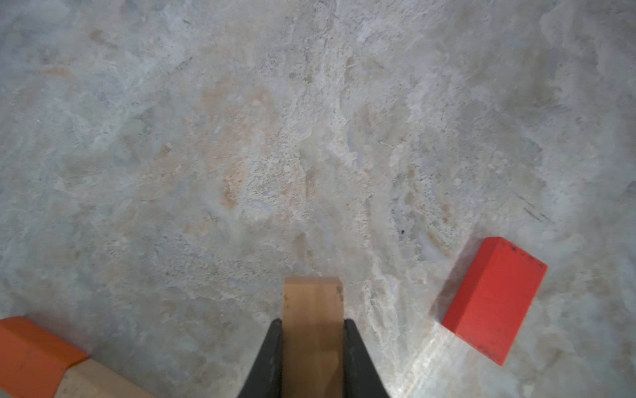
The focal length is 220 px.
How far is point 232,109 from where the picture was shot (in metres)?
0.171

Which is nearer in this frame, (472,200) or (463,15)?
(472,200)

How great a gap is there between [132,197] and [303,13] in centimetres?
18.9

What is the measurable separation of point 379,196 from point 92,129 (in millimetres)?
225

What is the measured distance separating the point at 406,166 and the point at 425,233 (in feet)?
0.147

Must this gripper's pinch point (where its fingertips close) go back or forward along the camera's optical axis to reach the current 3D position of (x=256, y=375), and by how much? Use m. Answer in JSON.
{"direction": "back", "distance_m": 0.031}

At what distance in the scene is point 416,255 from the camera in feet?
0.486

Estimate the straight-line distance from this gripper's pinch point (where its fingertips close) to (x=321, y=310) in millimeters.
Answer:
13

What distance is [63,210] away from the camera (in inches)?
6.50

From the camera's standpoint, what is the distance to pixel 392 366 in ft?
0.454

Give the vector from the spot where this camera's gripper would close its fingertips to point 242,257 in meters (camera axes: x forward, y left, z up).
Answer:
(0.058, 0.049, 0.015)

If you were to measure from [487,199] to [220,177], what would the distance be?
187 mm

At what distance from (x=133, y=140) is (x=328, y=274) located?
0.573 feet

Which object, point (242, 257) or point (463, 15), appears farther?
point (463, 15)

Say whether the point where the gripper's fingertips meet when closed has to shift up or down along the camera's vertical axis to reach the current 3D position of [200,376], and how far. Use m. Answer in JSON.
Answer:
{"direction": "down", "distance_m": 0.054}

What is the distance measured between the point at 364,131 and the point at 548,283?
15.0cm

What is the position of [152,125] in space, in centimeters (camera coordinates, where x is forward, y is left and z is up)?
(17.2, 12.4, 5.6)

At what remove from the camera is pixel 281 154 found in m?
0.163

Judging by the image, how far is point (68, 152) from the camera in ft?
0.565

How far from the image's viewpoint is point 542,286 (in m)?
0.141

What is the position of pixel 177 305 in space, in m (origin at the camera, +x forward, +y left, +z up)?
(0.150, 0.092, -0.065)

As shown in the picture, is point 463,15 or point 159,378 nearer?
point 159,378

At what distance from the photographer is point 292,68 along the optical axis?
6.83 inches

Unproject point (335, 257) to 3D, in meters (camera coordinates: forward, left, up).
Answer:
(0.150, -0.015, -0.035)

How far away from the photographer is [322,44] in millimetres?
176
